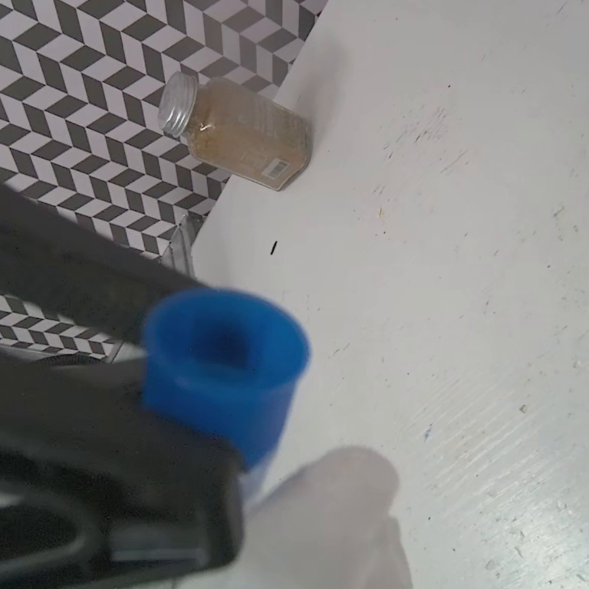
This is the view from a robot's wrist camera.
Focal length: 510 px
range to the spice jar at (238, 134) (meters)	0.387
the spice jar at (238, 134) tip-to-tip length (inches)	4.9
